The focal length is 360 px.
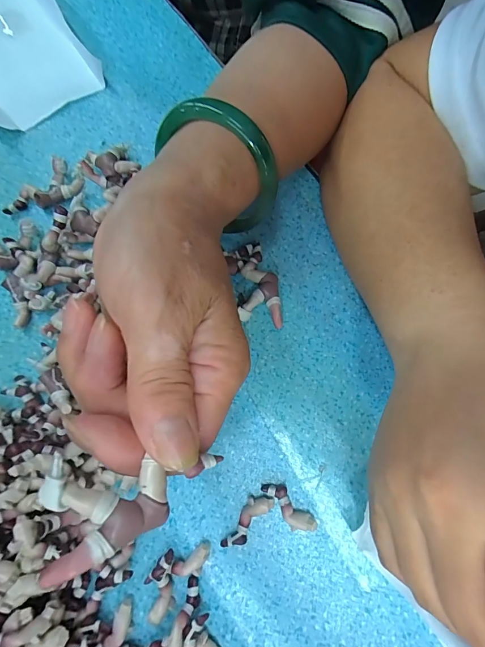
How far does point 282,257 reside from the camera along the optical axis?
256 millimetres

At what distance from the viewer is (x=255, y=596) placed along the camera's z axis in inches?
8.00

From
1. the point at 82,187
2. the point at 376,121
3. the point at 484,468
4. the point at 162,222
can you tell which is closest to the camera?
the point at 484,468

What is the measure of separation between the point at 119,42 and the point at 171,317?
1.073ft

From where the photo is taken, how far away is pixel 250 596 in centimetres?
20.3

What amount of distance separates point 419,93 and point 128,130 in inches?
8.44

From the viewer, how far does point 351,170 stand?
0.736ft

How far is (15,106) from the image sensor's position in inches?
12.04

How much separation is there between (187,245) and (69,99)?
0.847ft

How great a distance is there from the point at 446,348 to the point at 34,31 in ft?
1.352

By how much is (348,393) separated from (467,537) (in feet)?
0.406

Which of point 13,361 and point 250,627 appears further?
point 13,361

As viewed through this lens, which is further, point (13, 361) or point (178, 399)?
point (13, 361)

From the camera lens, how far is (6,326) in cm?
25.6

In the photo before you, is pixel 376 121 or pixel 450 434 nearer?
pixel 450 434

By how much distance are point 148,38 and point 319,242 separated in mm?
246

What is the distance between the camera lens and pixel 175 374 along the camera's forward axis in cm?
12.5

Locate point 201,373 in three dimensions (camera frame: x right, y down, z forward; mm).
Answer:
(-15, 19, 136)

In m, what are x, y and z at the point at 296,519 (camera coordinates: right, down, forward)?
(0.032, 0.113, 0.205)

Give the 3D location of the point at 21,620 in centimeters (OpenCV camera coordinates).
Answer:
(-10.3, 14.1, 17.9)

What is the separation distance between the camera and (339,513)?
21.0 cm

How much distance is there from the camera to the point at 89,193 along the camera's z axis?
284mm

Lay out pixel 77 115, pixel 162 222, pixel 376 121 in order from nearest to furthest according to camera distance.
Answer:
pixel 162 222
pixel 376 121
pixel 77 115
